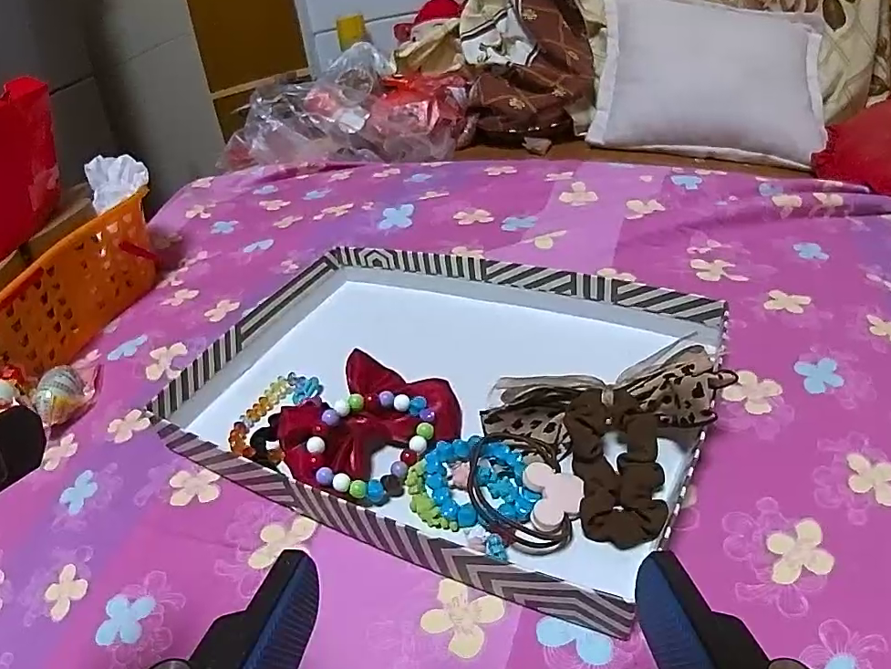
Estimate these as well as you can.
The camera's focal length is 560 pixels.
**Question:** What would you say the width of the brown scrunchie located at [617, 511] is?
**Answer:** 4.1 centimetres

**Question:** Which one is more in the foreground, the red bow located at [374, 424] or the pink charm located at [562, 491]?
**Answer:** the pink charm

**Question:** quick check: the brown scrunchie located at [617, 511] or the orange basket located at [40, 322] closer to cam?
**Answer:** the brown scrunchie

